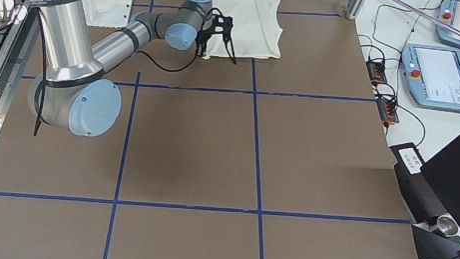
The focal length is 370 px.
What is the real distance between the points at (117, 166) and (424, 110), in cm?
108.6
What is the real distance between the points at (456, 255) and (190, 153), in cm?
76.7
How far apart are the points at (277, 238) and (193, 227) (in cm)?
22.3
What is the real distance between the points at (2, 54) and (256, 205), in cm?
191.8
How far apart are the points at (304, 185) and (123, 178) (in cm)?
51.8
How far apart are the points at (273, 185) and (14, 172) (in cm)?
74.7
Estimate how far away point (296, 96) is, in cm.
122.4
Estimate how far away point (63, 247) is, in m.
0.951
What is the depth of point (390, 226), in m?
0.978
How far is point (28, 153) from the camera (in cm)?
110.2
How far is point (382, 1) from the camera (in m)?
1.644
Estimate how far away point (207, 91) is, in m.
1.233
